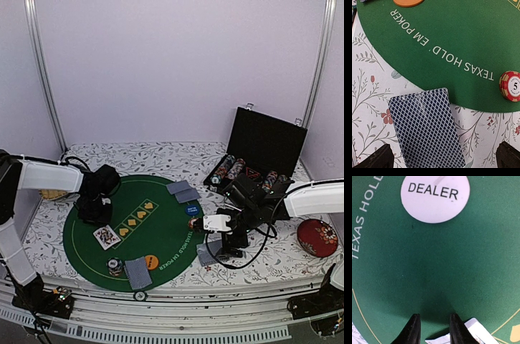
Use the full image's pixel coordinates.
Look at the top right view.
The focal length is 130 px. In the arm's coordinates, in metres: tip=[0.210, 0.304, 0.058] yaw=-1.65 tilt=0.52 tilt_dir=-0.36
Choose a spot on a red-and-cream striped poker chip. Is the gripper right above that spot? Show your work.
Red-and-cream striped poker chip: pixel (513, 85)
Spot straight below the gripper: (440, 141)
Offset right in the picture ≈ 0.097 m
Offset up in the picture ≈ 0.056 m
Picture right, in the arm's axes = (cos(yaw), sin(yaw)) = (cos(-1.65), sin(-1.65)) = (-0.079, -0.997)
Picture up, in the arm's axes = (-sin(yaw), cos(yaw)) = (0.997, -0.079)
Move = offset right * picture right + offset up * picture up = 0.097 * (-0.079, -0.997) + 0.056 * (0.997, -0.079) = (0.048, -0.101) m
New position = tip + move = (0.210, 0.304) + (0.048, -0.101) = (0.258, 0.203) m
Length of the move = sqrt(0.048^2 + (-0.101)^2) = 0.112 m
Lined up (within 0.02 m)? 0.112 >= 0.02, so no
